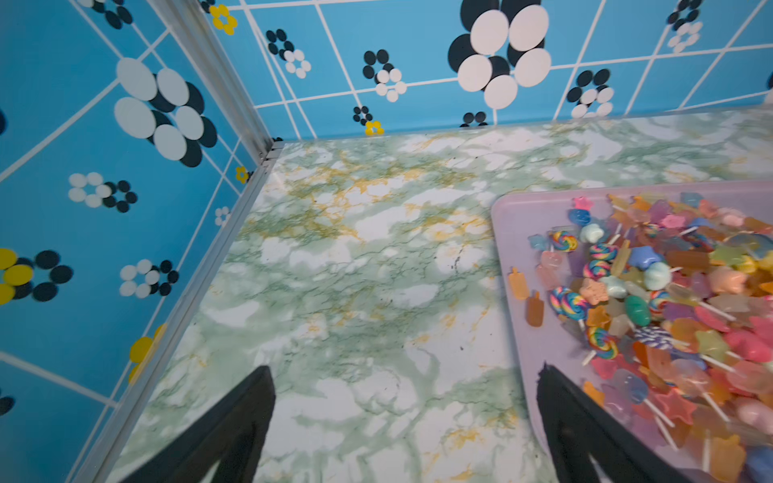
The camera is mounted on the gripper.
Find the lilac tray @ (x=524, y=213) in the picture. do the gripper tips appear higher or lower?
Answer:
The gripper tips are lower in the picture.
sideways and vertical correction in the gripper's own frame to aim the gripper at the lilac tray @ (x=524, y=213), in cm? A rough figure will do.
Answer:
The alignment correction needed for the lilac tray @ (x=524, y=213) in the end effector's frame is 16 centimeters right and 6 centimeters down.
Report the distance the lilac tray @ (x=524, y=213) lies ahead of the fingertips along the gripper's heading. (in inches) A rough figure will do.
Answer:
Along where the gripper points, the separation between its tips and the lilac tray @ (x=524, y=213) is 10 inches.
